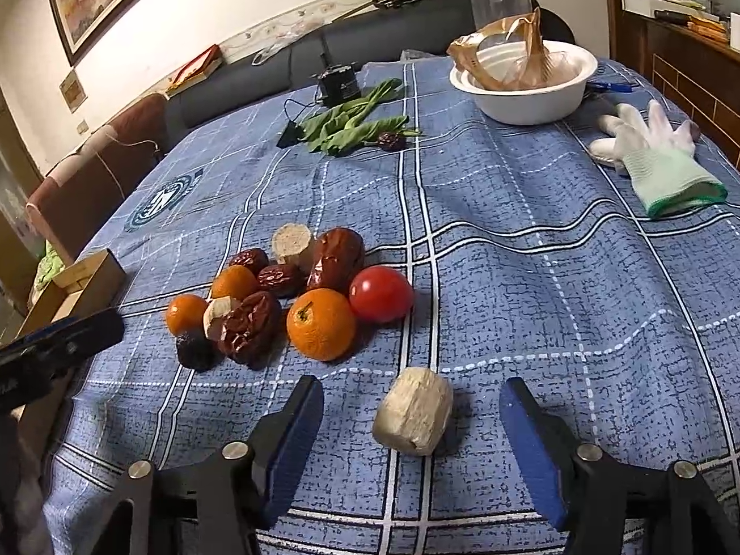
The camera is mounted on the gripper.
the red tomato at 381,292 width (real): 3.2 cm
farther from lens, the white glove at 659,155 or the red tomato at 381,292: the white glove
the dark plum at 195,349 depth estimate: 17.7 cm
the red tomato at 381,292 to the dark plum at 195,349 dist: 12.0 cm
